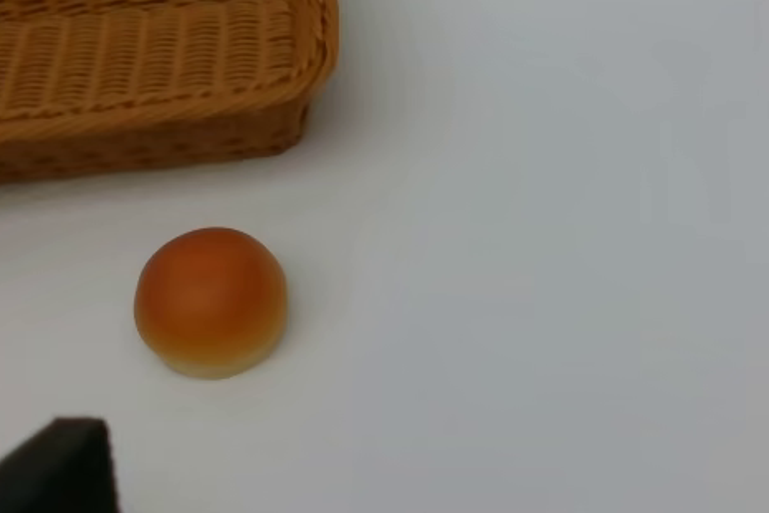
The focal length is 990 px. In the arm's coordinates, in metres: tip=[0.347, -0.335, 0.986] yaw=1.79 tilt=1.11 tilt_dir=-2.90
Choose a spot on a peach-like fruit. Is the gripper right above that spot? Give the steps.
Peach-like fruit: at (210, 300)
Where the gripper would land: below the picture
Error right in the picture ~ -0.106 m
Error up in the picture ~ 0.192 m
Picture right, in the arm's axes = (cos(yaw), sin(yaw)) = (cos(1.79), sin(1.79)) = (-0.217, 0.976)
Picture up, in the arm's axes = (-sin(yaw), cos(yaw)) = (-0.976, -0.217)
Move = error right * picture right + error up * picture up = -0.106 * (-0.217, 0.976) + 0.192 * (-0.976, -0.217) = (-0.164, -0.145) m
Target = tip + move = (0.347, -0.335) + (-0.164, -0.145) = (0.183, -0.480) m
Length of the move = sqrt((-0.164)**2 + (-0.145)**2) = 0.219 m
Lined up (within 0.02 m)? 0.219 >= 0.02, so no
